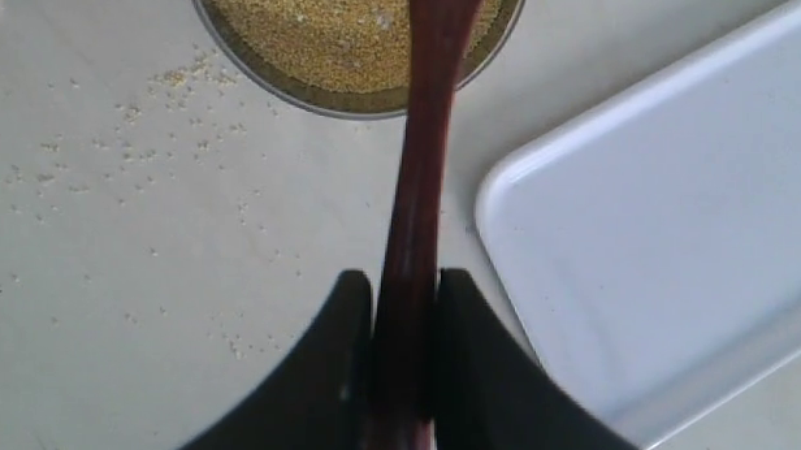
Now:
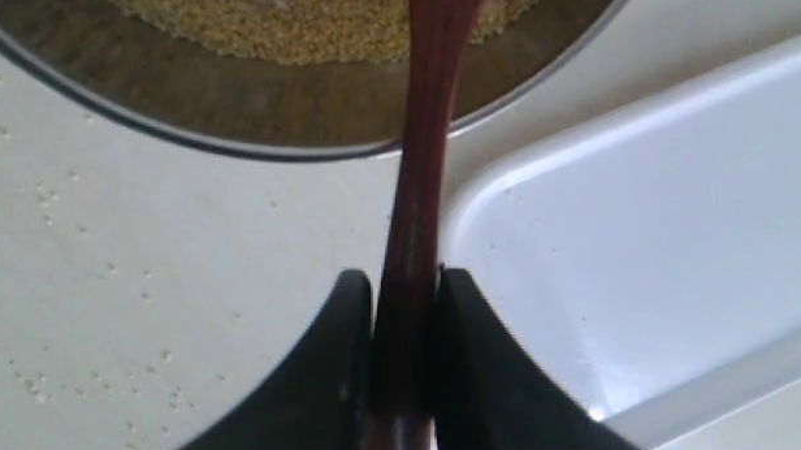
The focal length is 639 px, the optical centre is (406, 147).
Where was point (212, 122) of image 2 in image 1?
[332, 108]
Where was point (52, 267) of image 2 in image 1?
[245, 253]
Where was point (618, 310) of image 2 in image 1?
[624, 277]
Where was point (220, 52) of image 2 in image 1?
[330, 90]
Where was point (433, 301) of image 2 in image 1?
on the gripper
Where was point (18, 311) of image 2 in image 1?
[226, 285]
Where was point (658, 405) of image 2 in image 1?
[690, 369]
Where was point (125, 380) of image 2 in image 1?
[287, 338]
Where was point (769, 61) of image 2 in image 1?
[665, 77]
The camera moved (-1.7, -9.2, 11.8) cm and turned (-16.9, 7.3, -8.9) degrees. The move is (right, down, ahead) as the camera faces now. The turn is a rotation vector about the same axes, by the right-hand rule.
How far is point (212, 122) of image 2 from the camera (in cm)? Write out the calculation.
In image 1: (332, 108)
Lens distortion: small
With the camera's turn undone = (332, 108) rotated by (16.9, -7.3, 8.9) degrees = (263, -113)
Parallax in y = -113 - 122 = -235 px
Pixels from centre = -113 - 147 = -260 px
Depth = (focal length * move down - pixels from centre * move ahead) / parallax = (639 * (-9.2) - (-260) * 11.8) / (-235) = (-5878.8 - (-3068)) / (-235) = -2810.8 / (-235) = 12.0 cm
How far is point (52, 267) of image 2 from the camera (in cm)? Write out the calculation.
In image 1: (245, 253)
Lens distortion: small
With the camera's turn undone = (245, 253) rotated by (16.9, -7.3, 8.9) degrees = (154, 30)
Parallax in y = 30 - 267 = -237 px
Pixels from centre = 30 - 147 = -117 px
Depth = (focal length * move down - pixels from centre * move ahead) / parallax = (639 * (-9.2) - (-117) * 11.8) / (-237) = (-5878.8 - (-1380.6)) / (-237) = -4498.2 / (-237) = 19.0 cm
